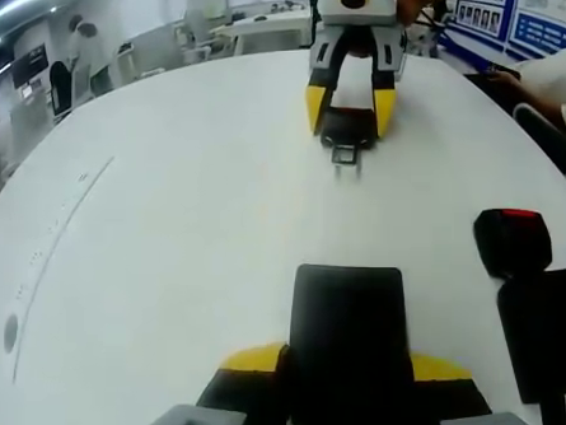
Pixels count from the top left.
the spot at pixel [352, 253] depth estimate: 16.0 cm.
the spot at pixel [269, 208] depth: 19.8 cm.
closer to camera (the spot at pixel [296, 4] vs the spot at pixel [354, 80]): The spot at pixel [354, 80].
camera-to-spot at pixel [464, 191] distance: 18.5 cm.
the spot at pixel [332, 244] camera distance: 16.7 cm.
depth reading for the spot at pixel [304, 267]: 12.1 cm.
